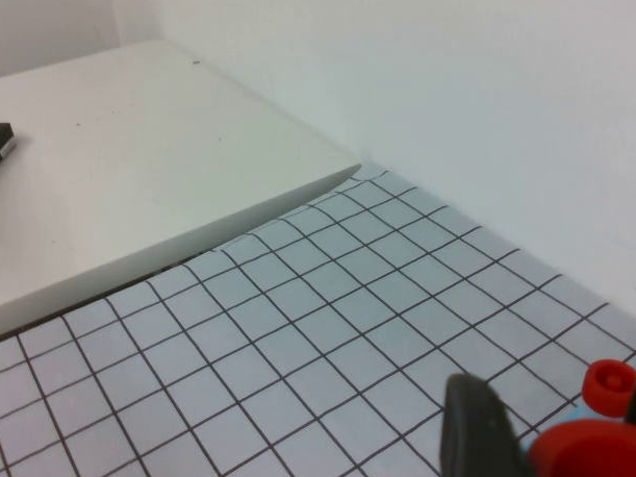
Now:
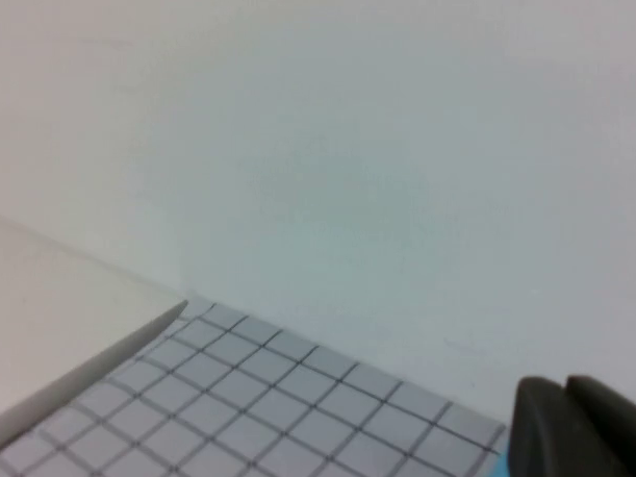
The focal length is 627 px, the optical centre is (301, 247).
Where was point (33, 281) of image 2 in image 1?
[228, 124]
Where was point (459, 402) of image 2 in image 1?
[616, 304]
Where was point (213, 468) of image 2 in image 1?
[363, 308]
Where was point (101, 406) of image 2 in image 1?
[273, 238]
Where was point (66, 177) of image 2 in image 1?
[269, 28]
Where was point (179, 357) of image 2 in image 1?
[346, 212]
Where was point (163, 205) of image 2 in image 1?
[356, 66]
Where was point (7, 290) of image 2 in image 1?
[206, 128]
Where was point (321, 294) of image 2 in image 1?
[495, 175]
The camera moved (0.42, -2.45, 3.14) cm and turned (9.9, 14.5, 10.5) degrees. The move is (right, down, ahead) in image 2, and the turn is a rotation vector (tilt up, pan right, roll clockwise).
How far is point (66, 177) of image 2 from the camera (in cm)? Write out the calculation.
Same point in image 1: (269, 28)
Lens distortion: small
With the camera's turn undone = (269, 28) rotated by (-9.9, -14.5, -10.5) degrees = (79, 160)
Shift in y = 160 − 177 = -17 px
Pixels from centre = 160 − 247 = -87 px
Depth = (focal length × move down − pixels from centre × move ahead) / shift = (627 × (-2.45) − (-87) × 3.14) / (-17) = (-1536.15 − (-273.18)) / (-17) = -1262.97 / (-17) = 74.3 cm
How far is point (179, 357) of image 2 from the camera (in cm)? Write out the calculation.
Same point in image 1: (346, 212)
Lens distortion: small
With the camera's turn undone = (346, 212) rotated by (-9.9, -14.5, -10.5) degrees = (189, 328)
Shift in y = 328 − 357 = -29 px
Pixels from centre = 328 − 247 = 81 px
Depth = (focal length × move down − pixels from centre × move ahead) / shift = (627 × (-2.45) − 81 × 3.14) / (-29) = (-1536.15 − 254.34) / (-29) = -1790.49 / (-29) = 61.7 cm
